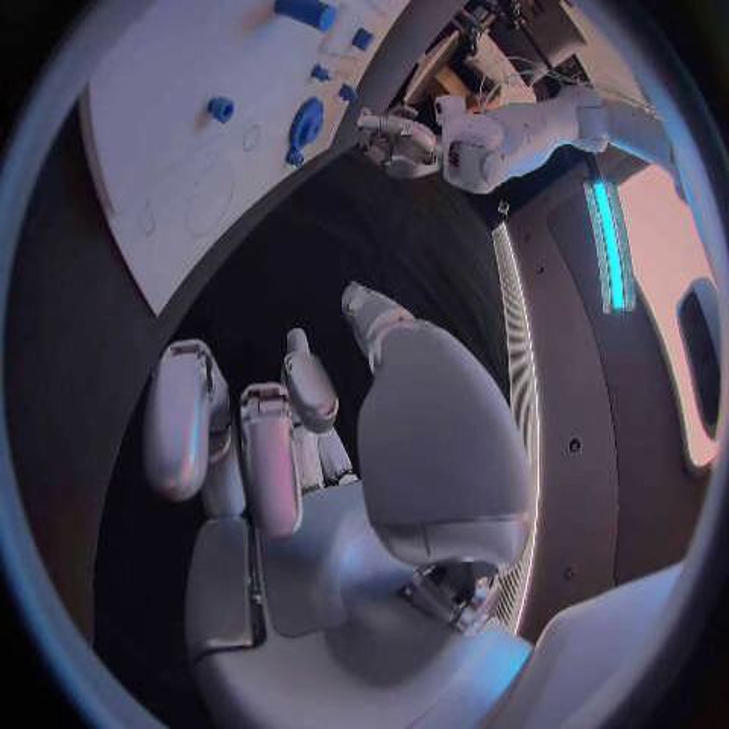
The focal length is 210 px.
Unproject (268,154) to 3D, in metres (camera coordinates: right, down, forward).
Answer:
(-0.105, -0.194, 0.176)

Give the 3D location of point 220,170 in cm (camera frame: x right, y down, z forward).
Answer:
(-12.3, -13.8, 12.7)

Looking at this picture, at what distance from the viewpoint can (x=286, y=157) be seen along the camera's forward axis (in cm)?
21.5

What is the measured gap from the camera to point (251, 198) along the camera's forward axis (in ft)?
0.68

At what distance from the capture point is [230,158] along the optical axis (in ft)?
0.42

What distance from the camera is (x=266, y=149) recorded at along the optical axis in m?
0.17

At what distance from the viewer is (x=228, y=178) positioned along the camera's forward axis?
0.14m

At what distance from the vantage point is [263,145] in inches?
6.16

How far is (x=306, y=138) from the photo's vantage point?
19.8 centimetres

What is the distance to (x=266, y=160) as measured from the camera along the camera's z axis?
0.18m

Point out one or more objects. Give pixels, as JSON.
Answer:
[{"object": "board", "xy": [152, 167]}]
